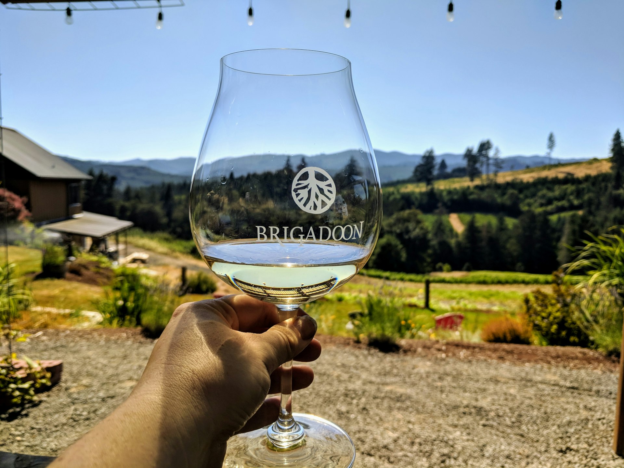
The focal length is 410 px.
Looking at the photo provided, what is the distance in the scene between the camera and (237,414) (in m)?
0.77

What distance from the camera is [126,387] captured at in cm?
358

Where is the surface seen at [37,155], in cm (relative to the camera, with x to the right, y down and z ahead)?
(-1209, -347, 1822)

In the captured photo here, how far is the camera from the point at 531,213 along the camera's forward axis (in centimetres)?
1816

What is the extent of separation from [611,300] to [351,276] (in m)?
6.53

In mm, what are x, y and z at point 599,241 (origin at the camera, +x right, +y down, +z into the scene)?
(5042, 128, 7254)

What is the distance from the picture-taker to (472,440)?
2.67 metres

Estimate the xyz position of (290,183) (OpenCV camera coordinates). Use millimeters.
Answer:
(-40, -93, 756)

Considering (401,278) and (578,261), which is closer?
(578,261)

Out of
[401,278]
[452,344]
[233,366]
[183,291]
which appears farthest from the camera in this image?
[401,278]

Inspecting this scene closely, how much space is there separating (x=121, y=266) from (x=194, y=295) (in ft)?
6.56

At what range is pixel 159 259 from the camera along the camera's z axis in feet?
70.6

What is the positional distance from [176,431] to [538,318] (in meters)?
6.53

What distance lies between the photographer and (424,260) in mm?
17312

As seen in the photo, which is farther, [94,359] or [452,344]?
[452,344]

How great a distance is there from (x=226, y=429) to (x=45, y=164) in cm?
2082

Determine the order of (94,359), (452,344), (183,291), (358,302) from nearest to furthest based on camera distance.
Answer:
(94,359)
(452,344)
(358,302)
(183,291)

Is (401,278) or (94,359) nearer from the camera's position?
(94,359)

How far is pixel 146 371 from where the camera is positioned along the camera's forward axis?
760 mm

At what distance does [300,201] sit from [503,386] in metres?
3.75

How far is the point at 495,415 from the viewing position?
3.09m

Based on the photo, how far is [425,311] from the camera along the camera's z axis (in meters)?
12.9

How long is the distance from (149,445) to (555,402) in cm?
371
